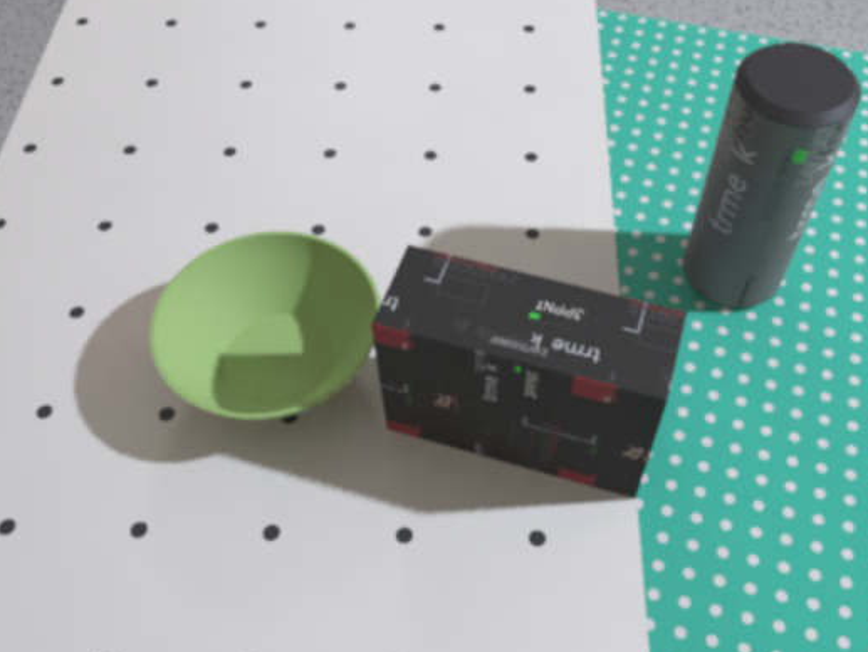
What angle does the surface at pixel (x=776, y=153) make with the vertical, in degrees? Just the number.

0

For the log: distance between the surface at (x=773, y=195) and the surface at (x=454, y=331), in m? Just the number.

0.16

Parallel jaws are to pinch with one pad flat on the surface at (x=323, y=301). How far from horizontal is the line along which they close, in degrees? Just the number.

40

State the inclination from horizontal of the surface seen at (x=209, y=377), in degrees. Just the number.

50

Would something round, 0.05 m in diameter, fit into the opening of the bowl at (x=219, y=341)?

Yes.

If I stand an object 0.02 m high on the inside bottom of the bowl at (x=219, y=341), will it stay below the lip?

Yes.

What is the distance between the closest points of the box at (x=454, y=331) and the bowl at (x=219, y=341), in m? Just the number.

0.01

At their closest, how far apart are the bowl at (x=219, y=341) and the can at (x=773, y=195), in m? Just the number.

0.16

